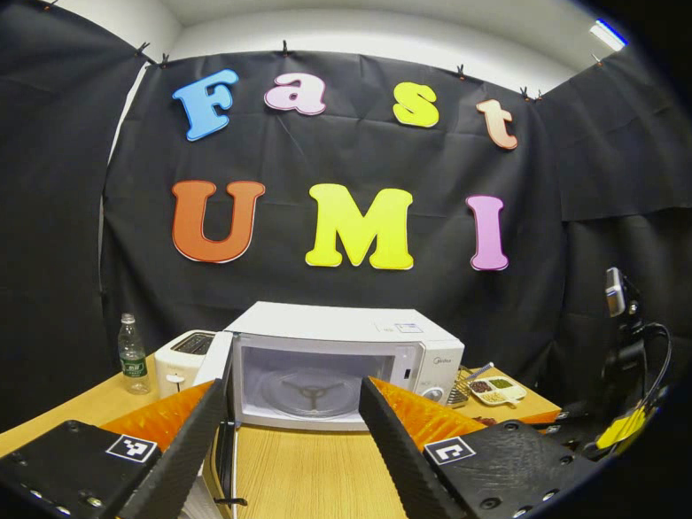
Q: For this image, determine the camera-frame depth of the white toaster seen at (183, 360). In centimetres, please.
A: Close to 41 cm.
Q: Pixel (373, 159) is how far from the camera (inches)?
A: The depth is 35 in.
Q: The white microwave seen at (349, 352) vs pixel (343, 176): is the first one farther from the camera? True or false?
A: false
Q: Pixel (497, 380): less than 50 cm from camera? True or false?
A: false
